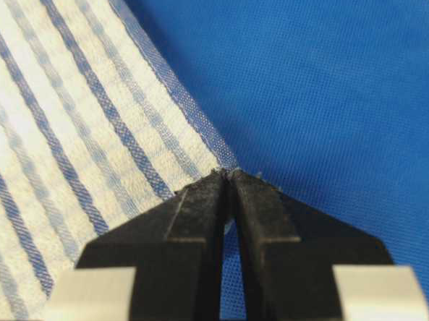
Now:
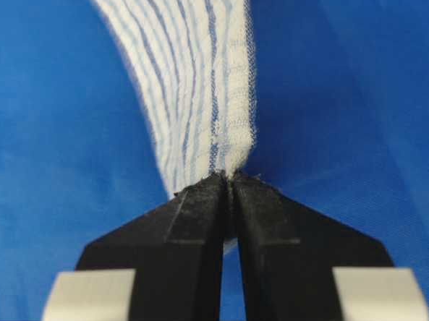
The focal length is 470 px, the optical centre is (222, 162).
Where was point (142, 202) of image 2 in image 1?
out of view
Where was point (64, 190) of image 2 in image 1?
out of view
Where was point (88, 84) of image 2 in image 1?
out of view
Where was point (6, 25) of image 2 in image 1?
out of view
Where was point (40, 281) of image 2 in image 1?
out of view
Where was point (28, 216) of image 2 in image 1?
out of view
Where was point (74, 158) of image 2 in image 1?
out of view
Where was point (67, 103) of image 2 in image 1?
out of view
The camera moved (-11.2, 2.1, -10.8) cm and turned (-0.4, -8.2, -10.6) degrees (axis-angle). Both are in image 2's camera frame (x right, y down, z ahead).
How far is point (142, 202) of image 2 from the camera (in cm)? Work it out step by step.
In image 1: out of view, so can't triangulate
Estimated depth ≈ 29.8 cm
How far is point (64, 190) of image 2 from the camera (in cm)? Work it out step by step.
In image 1: out of view, so can't triangulate
Estimated depth ≈ 30.5 cm
